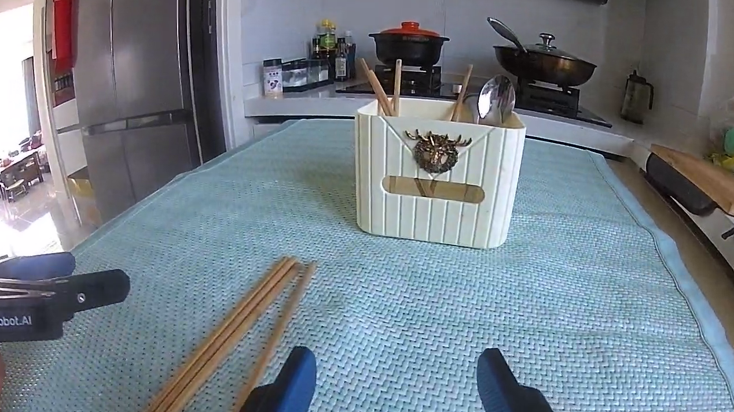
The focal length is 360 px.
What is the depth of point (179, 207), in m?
0.43
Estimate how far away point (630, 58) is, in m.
0.97
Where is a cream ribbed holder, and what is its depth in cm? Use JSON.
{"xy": [441, 189], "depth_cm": 32.7}
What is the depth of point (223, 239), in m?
0.36
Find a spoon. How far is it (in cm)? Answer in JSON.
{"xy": [496, 99], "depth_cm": 35.9}
